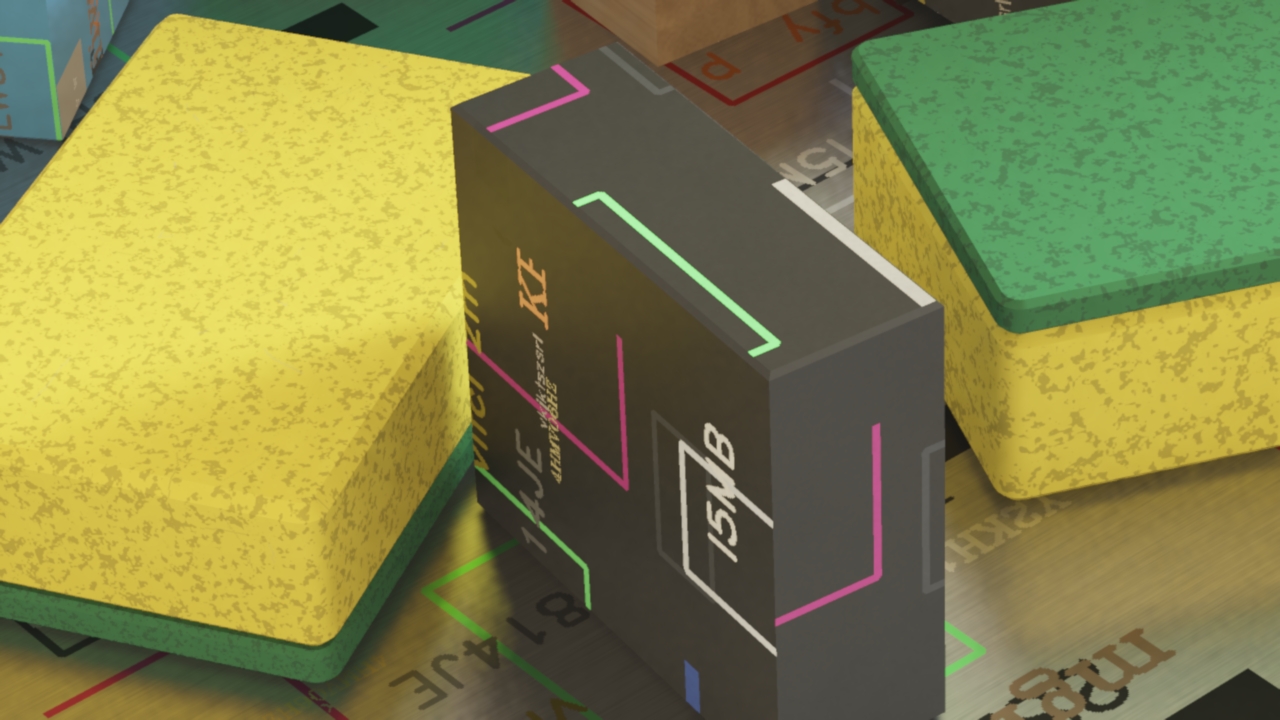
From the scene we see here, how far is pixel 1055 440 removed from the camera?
773mm

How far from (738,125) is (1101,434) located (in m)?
0.112

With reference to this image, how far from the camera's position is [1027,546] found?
772mm

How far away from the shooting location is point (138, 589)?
0.753 metres

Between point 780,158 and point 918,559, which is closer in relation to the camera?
point 918,559

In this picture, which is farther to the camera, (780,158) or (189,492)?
(780,158)

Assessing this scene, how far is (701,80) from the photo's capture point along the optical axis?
0.873m

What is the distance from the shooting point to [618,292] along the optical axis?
71.7cm

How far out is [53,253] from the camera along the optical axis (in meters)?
0.785

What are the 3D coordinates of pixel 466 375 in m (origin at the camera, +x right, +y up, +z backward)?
(-0.025, -0.002, -0.782)

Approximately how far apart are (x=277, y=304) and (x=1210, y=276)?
134 millimetres

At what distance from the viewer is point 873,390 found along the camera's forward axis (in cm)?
70.1

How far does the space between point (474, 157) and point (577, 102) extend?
0.053 ft

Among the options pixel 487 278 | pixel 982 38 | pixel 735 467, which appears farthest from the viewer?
pixel 982 38

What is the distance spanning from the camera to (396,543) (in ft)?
2.522

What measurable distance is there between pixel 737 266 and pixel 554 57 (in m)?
0.178

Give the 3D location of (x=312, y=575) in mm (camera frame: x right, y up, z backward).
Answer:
(-45, -30, -740)
